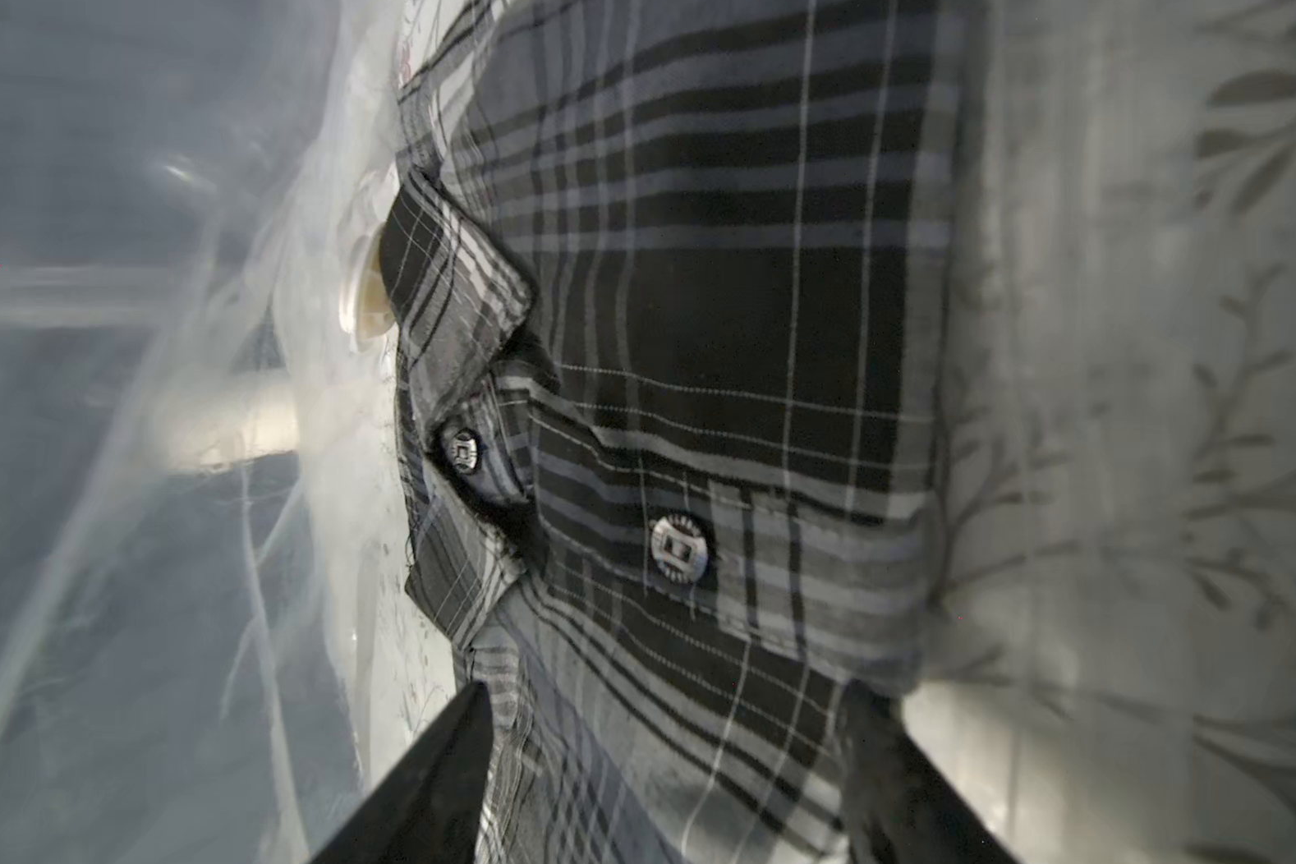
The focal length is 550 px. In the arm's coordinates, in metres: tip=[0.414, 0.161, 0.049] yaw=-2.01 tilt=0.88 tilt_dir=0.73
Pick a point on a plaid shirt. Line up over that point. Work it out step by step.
Plaid shirt: at (668, 232)
Going straight down, the gripper lands at: (768, 660)
Error right in the picture: about -0.023 m
Error up in the picture: about 0.079 m
Picture right, in the arm's axes = (cos(yaw), sin(yaw)) = (cos(-2.01), sin(-2.01)) = (-0.425, -0.905)
Picture up, in the arm's axes = (-sin(yaw), cos(yaw)) = (0.905, -0.425)
Move = error right * picture right + error up * picture up = -0.023 * (-0.425, -0.905) + 0.079 * (0.905, -0.425) = (0.081, -0.013) m
Goal = tip + move = (0.414, 0.161) + (0.081, -0.013) = (0.495, 0.148) m
Distance to move = sqrt(0.081^2 + (-0.013)^2) = 0.082 m
Lined up already (within 0.02 m)? 0.082 >= 0.02, so no
